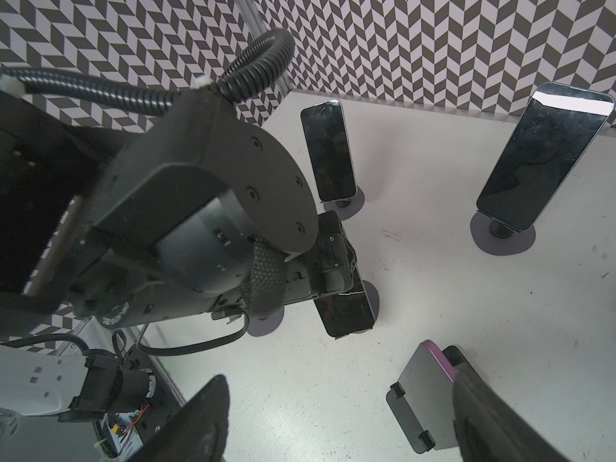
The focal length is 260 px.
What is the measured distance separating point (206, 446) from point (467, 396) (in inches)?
3.14

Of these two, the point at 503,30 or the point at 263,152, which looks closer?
the point at 263,152

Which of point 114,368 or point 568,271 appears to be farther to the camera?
point 114,368

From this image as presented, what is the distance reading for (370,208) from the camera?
1.589ft

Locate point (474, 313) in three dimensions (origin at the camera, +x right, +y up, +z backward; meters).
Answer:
(0.229, -0.106, -0.329)

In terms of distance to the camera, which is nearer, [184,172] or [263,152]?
[184,172]

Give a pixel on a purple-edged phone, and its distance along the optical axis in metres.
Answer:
[420, 395], 0.246 metres

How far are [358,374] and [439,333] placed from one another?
12.6 centimetres

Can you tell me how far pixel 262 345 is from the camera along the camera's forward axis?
0.444 metres

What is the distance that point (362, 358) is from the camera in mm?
364

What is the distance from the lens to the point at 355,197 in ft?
1.678

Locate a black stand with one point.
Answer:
(456, 358)

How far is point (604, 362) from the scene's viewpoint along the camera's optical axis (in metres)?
0.249

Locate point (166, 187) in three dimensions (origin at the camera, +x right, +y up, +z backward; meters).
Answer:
(-0.045, 0.013, -0.090)

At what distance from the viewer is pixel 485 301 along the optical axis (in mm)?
329

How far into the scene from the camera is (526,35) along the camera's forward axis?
1.240ft

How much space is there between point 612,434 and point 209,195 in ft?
1.390

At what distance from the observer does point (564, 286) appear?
29.8 centimetres

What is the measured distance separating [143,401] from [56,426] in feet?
0.786
